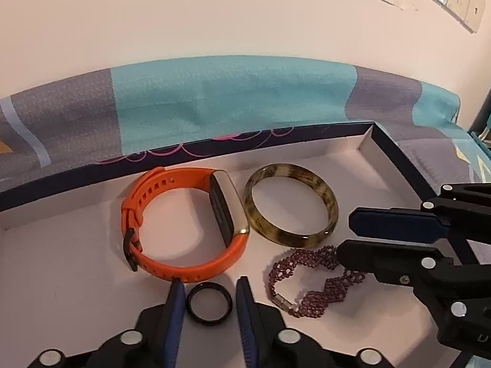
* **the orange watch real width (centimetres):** 6
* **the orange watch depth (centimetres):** 15
